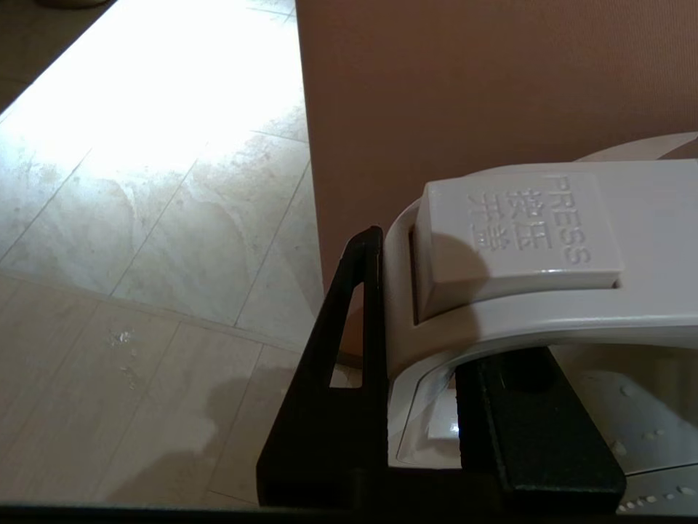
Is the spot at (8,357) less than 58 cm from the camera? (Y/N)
N.
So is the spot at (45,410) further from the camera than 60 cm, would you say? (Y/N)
Y.
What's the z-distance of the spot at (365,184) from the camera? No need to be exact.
Approx. 57 cm.
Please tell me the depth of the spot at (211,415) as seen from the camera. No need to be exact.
Approx. 104 cm.
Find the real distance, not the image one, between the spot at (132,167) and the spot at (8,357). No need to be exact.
Approx. 58 cm.
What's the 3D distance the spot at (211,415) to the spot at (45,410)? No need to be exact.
Approx. 36 cm.
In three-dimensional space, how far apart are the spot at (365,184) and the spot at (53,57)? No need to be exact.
Approx. 157 cm.
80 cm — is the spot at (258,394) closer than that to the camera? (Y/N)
N.
